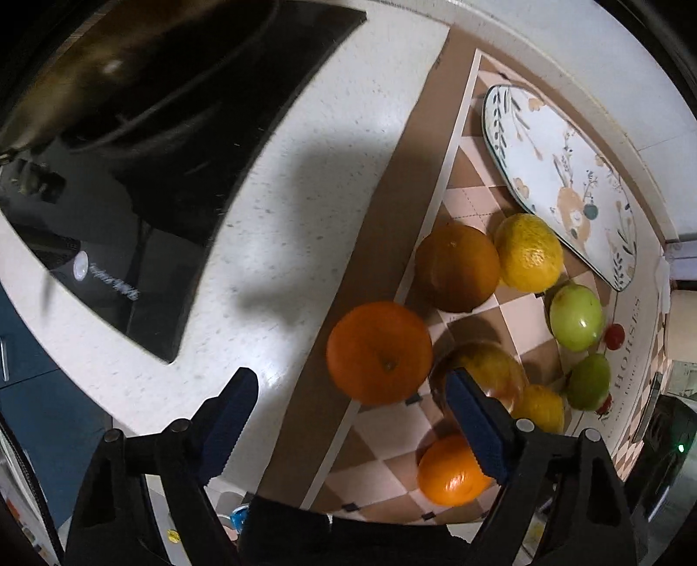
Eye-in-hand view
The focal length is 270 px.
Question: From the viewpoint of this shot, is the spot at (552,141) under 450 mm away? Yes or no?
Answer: yes

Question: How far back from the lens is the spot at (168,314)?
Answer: 159 mm

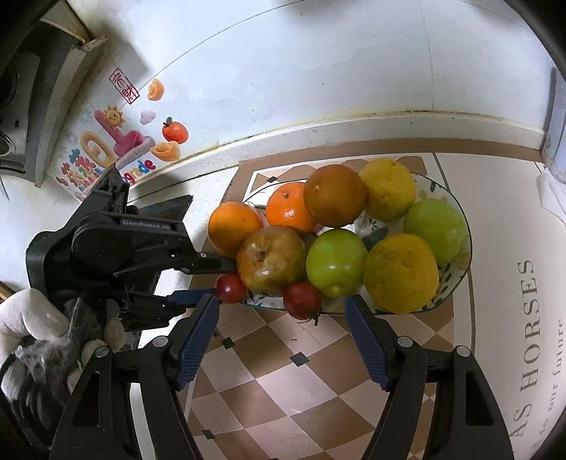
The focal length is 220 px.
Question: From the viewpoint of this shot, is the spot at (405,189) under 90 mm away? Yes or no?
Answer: no

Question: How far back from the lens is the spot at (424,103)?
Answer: 220 mm

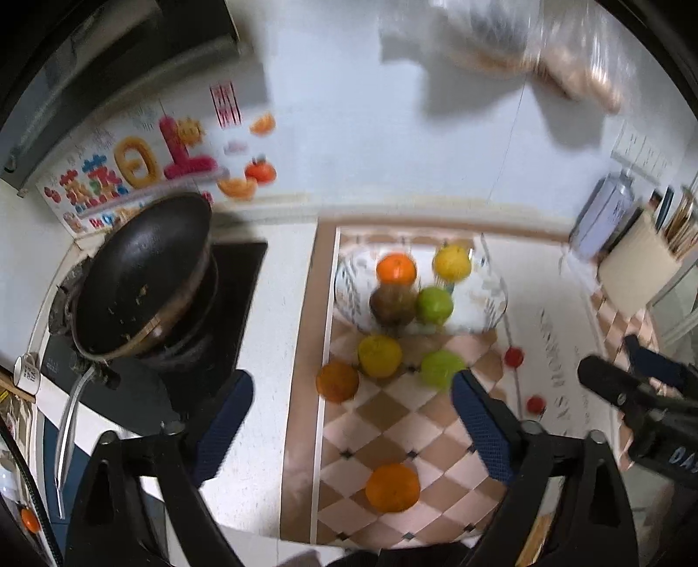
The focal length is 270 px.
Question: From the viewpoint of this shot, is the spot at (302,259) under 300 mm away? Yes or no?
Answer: no

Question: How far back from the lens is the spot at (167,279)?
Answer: 389 mm

